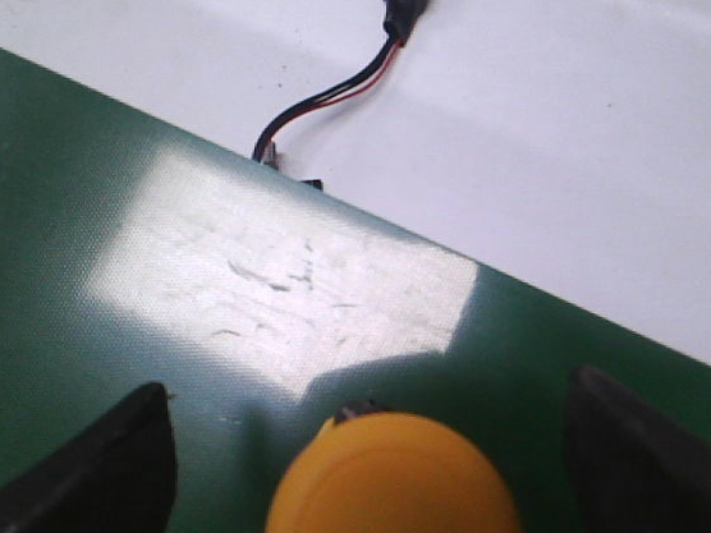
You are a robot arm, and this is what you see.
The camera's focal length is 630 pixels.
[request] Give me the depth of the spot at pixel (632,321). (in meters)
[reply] 0.241
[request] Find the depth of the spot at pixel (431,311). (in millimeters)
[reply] 172
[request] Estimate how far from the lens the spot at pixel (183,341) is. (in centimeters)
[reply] 17.3
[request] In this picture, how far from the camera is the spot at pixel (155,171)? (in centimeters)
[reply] 18.3
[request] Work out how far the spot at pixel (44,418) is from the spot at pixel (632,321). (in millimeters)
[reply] 202
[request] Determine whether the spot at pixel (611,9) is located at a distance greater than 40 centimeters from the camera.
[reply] No
